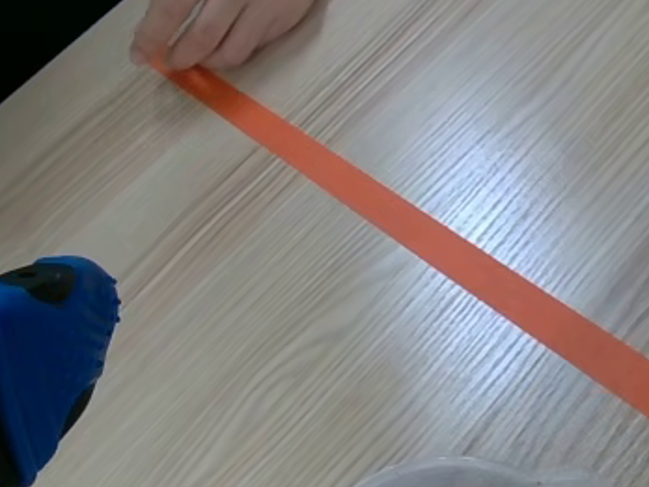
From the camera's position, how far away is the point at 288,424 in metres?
0.317

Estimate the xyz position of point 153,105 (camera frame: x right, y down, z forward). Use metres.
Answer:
(-0.104, -0.084, 0.452)

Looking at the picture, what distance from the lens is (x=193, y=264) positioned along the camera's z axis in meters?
0.380

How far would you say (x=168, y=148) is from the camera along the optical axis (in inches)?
16.95

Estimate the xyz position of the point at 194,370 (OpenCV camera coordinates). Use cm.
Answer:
(-6.1, 6.0, 34.6)

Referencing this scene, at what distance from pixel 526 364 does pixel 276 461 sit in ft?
0.368

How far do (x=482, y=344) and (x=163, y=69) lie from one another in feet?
0.903

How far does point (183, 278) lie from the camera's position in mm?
377

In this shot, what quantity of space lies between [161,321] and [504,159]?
187 millimetres

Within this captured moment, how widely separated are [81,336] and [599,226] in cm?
26.8

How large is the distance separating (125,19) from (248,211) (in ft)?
0.681

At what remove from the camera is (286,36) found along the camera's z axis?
17.73 inches

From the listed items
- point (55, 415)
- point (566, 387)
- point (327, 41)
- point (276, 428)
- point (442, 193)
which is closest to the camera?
point (55, 415)

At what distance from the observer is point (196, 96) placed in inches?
17.60

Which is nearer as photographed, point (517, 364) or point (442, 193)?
point (517, 364)

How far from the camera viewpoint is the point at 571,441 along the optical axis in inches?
10.93

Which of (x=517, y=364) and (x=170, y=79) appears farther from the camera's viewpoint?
(x=170, y=79)

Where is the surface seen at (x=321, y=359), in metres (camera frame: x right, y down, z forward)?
(-0.001, 0.052, 0.329)

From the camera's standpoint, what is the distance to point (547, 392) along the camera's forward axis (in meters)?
0.290

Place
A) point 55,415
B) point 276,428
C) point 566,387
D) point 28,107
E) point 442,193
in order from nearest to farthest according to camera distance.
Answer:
point 55,415, point 566,387, point 276,428, point 442,193, point 28,107

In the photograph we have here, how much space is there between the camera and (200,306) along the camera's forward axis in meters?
0.364

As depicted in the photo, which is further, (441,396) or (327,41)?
(327,41)

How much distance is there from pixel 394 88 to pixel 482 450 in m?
0.203
